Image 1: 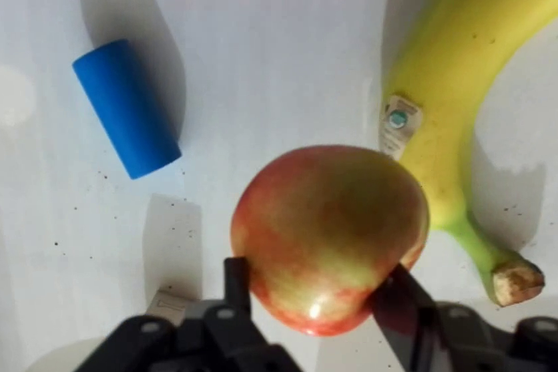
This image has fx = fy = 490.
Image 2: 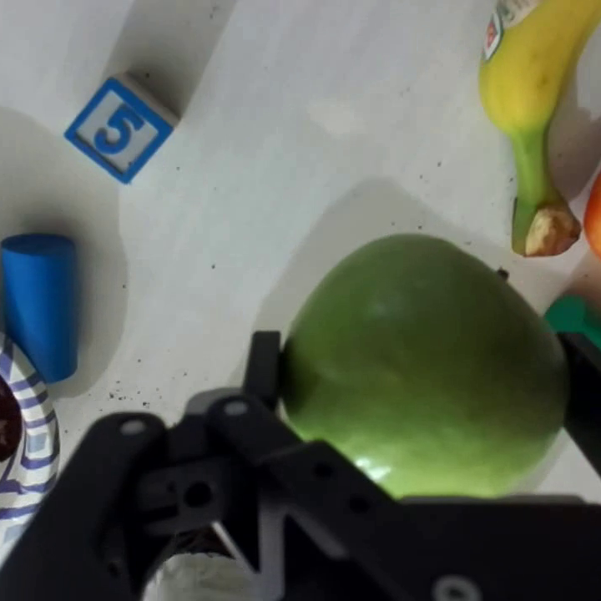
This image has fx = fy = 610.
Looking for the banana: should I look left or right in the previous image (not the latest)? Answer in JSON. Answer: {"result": "right"}
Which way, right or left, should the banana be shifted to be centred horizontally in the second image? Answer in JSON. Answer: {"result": "left"}
